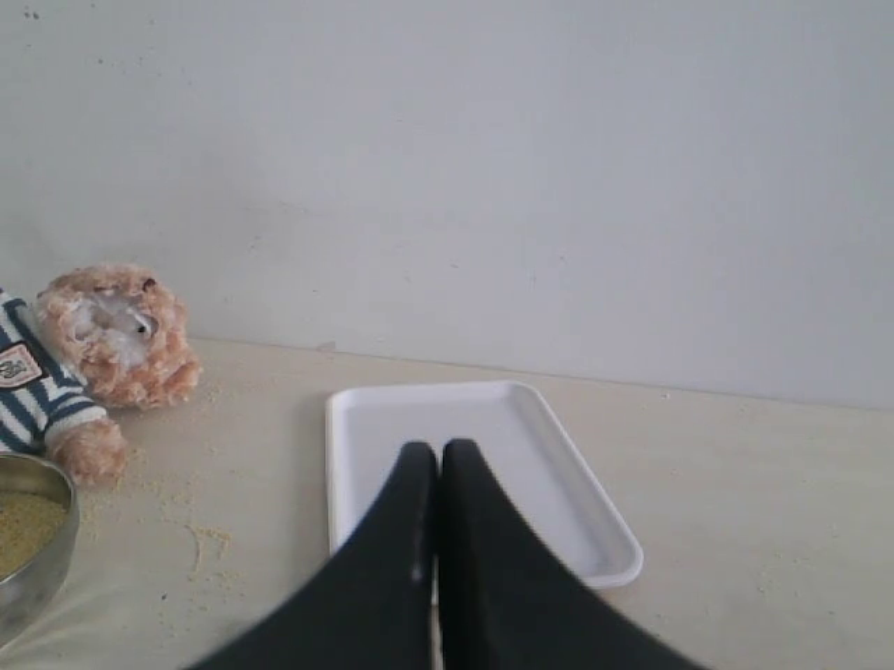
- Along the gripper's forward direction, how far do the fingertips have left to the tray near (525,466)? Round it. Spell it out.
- fourteen inches
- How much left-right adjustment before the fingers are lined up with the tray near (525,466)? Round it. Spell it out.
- right three inches
